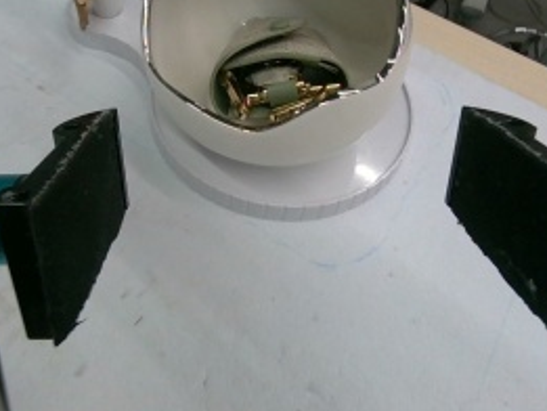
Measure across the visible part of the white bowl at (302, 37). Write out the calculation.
Real span ~ 12.6 cm
Edges: (143, 37), (409, 37)
Span in pixels = 409 - 143 = 266 px
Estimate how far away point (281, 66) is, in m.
0.201
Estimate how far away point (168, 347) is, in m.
0.209
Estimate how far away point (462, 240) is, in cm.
25.6
